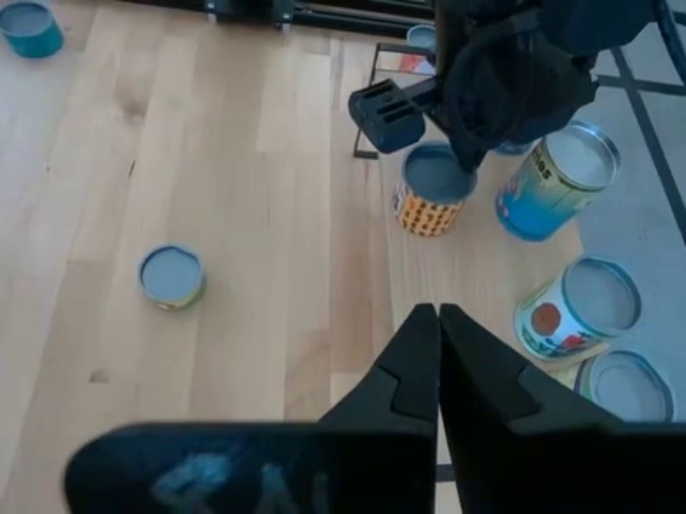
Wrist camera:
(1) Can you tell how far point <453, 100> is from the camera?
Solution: roughly 30.3 cm
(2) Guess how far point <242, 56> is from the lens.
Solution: roughly 68.2 cm
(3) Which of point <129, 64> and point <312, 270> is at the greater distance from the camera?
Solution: point <129, 64>
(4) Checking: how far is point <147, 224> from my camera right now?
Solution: roughly 55.2 cm
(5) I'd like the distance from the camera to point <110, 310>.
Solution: roughly 50.6 cm
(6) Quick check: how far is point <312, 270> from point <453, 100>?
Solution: roughly 29.8 cm
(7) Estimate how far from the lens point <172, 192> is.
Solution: roughly 57.4 cm
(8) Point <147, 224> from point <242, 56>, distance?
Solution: roughly 29.6 cm
